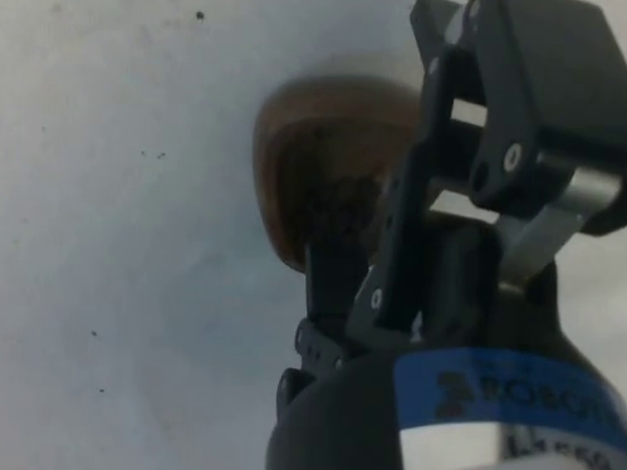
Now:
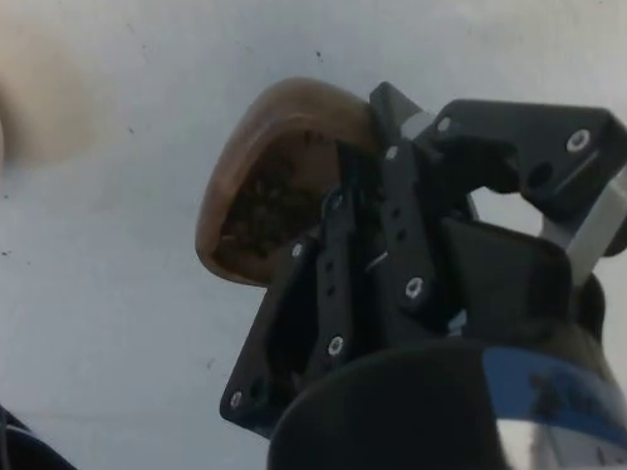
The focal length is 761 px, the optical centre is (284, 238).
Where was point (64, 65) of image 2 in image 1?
out of view
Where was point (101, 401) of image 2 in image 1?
out of view
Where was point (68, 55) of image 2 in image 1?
out of view
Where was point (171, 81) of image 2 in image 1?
out of view
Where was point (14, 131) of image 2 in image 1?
out of view
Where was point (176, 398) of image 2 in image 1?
out of view
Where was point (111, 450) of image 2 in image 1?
out of view
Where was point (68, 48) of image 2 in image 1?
out of view
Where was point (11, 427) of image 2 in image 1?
out of view
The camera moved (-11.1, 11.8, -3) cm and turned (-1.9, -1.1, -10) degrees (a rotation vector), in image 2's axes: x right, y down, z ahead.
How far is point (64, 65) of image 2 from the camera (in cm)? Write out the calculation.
In image 1: out of view, so can't triangulate
Depth ≈ 43.6 cm
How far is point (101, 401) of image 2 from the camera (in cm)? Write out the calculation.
In image 1: out of view, so can't triangulate
Depth ≈ 70.6 cm
